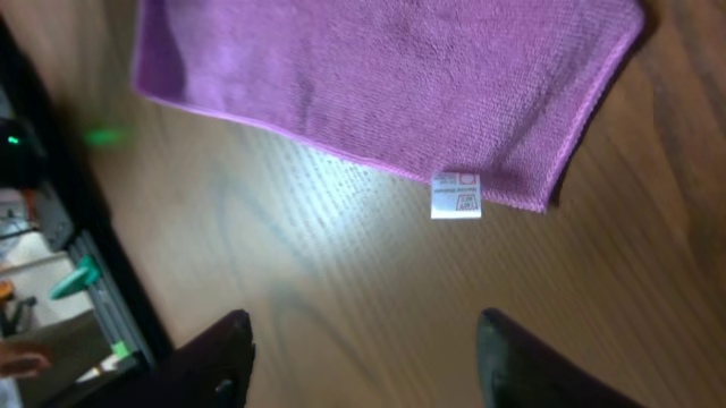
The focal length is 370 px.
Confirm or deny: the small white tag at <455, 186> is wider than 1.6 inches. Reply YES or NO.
NO
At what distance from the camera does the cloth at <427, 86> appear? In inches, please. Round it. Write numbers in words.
seven inches
